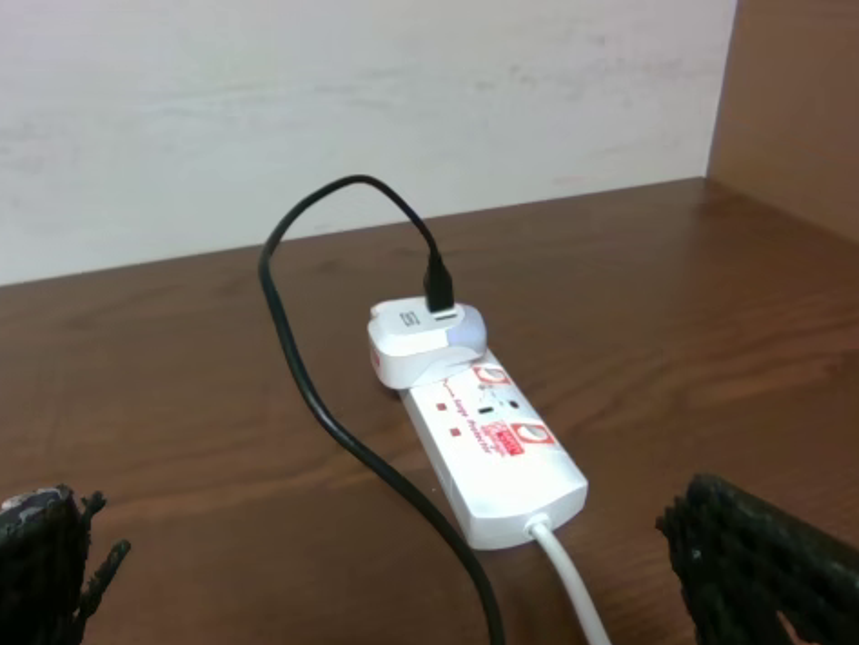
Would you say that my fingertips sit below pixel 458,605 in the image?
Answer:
no
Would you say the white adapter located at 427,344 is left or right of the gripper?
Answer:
right
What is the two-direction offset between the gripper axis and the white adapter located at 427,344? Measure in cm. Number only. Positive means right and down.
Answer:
(3.3, 8.1)
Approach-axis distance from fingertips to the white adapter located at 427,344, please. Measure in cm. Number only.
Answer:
23.4
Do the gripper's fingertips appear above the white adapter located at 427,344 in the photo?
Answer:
no
